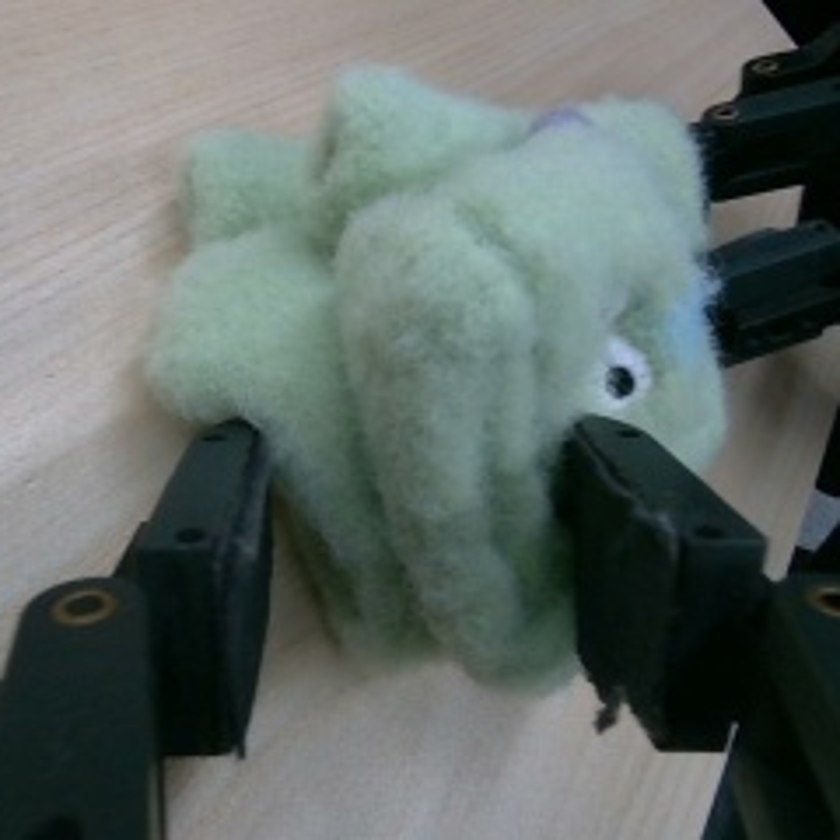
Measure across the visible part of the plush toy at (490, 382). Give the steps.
Real size ≈ 8.2 cm
Edges: (154, 339), (723, 413)
Size in pixels = √((723 - 154)² + (413 - 339)²) = 574 px
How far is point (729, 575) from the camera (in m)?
0.067
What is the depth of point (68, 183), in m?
0.120
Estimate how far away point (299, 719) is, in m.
0.106
